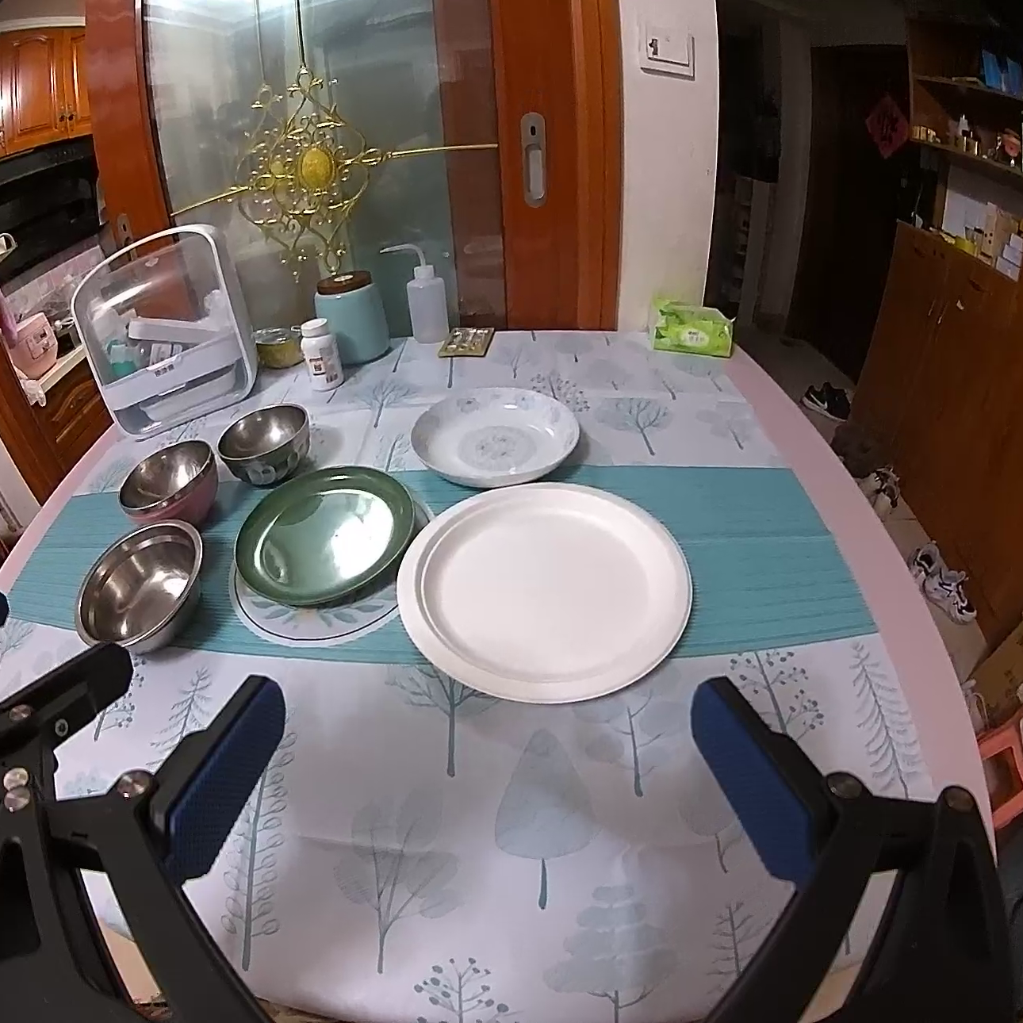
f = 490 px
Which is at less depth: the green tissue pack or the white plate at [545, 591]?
the white plate
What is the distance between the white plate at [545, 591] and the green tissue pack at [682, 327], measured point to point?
55.4 centimetres
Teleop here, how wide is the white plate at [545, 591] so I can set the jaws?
22.5 centimetres
